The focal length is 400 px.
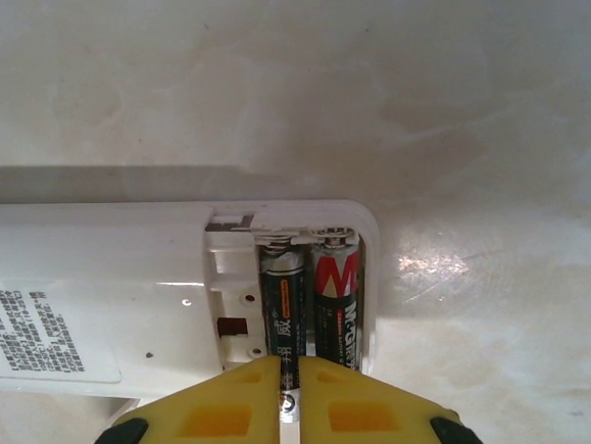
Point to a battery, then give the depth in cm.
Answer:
[284, 311], 8.7 cm

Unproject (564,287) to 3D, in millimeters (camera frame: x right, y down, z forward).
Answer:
(62, 15, 92)

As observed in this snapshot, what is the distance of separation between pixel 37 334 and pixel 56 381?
0.016 meters

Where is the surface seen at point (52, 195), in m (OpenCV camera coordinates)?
(-0.061, -0.007, 0.099)

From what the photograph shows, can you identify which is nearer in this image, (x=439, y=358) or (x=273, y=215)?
(x=273, y=215)

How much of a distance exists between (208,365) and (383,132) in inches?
2.56

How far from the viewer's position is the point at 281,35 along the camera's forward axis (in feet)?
0.251

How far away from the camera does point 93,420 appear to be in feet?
0.450

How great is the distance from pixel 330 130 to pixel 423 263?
3.8cm

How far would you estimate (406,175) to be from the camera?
0.280 feet

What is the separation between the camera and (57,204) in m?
0.095

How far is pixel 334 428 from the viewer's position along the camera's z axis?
0.069 metres

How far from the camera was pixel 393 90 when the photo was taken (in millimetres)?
78

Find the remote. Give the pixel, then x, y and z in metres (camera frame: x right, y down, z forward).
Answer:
(93,292), at (-0.044, 0.015, 0.086)

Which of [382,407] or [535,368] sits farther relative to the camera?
[535,368]

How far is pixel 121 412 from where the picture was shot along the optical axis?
130mm

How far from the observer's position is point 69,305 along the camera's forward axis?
0.290 ft

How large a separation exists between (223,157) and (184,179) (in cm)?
1.1
